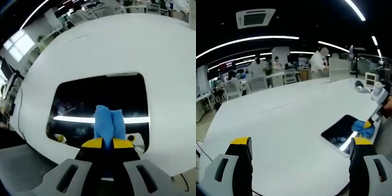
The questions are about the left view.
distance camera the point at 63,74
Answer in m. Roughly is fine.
I'd say 0.27 m.
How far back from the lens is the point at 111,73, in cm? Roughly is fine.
19 cm from the camera.
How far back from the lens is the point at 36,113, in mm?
About 236 mm.
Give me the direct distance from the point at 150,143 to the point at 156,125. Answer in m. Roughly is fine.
Just about 0.03 m.
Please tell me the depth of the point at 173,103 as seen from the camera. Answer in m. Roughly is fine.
Somewhere near 0.11 m.
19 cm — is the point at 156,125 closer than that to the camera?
yes
